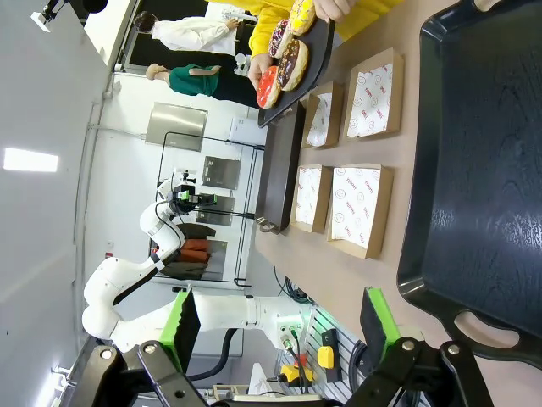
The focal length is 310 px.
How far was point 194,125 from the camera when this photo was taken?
4068mm

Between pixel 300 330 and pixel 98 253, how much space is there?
3898 mm

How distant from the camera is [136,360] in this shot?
3.48 inches

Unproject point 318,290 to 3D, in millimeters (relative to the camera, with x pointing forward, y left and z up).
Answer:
(628, -97, -169)

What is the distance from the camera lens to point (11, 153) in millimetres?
1780

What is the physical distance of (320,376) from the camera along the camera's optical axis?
80.7cm

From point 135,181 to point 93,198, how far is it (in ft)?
2.15

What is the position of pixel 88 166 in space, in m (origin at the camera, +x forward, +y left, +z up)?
(3.554, 2.433, 0.575)

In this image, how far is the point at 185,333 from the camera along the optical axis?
0.373 ft

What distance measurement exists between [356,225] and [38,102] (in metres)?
2.85

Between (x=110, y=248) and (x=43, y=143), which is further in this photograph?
(x=110, y=248)

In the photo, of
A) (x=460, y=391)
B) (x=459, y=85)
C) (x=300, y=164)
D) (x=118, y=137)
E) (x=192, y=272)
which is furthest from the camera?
(x=192, y=272)

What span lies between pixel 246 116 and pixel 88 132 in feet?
7.27

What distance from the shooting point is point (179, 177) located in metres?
0.96

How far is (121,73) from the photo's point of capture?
367.9 cm

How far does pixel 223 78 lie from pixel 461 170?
277.0 centimetres

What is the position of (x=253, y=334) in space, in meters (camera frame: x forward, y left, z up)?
(3.842, 0.241, -1.646)

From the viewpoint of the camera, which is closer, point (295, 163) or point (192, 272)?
point (295, 163)

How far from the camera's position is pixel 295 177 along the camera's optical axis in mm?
827

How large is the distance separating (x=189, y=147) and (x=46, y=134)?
2.05 meters

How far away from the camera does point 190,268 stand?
4252 millimetres

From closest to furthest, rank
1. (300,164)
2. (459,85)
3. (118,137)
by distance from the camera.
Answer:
1. (459,85)
2. (300,164)
3. (118,137)

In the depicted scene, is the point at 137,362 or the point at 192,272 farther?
the point at 192,272
